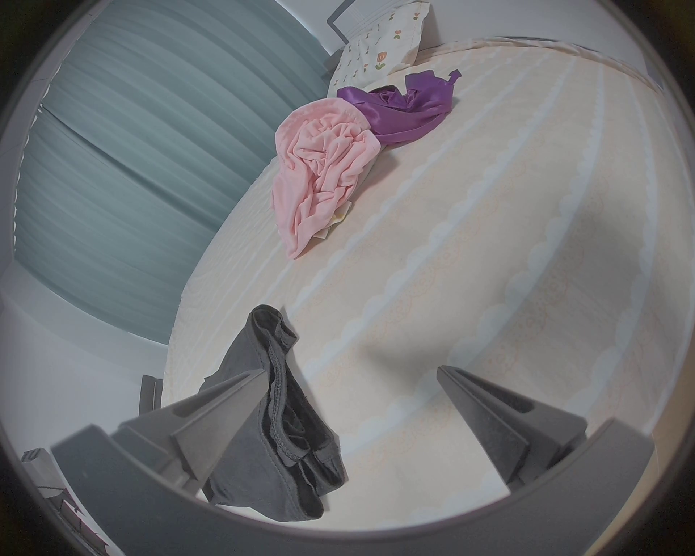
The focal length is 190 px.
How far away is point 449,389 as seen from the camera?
75 millimetres

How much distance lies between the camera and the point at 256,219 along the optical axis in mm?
511

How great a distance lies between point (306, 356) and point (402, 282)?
0.389ft

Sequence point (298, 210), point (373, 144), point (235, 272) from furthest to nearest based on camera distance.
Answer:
point (235, 272) → point (298, 210) → point (373, 144)

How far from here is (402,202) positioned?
0.623ft

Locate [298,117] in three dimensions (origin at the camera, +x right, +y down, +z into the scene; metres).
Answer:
(-0.073, -0.239, 0.221)

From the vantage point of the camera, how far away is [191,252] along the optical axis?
1331 millimetres

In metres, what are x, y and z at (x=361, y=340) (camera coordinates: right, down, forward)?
(0.012, 0.052, 0.153)

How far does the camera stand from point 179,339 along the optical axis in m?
0.66

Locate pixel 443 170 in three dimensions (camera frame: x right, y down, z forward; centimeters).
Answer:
(10.4, -11.7, 17.4)

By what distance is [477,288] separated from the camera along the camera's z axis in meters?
0.11

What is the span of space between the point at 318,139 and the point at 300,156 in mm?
37

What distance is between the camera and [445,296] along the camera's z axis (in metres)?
0.13

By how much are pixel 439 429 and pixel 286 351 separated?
0.17 m

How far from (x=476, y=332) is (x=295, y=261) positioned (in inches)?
9.26

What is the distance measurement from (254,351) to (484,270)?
0.743 feet

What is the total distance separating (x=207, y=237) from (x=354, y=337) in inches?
66.78

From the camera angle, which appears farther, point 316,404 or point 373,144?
point 373,144

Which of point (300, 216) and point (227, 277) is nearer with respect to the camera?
point (300, 216)

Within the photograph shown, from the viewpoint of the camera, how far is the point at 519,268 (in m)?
0.10

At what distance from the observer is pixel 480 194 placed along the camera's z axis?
13.7cm

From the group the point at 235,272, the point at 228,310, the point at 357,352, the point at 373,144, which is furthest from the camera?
the point at 235,272

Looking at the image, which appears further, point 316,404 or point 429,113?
point 429,113
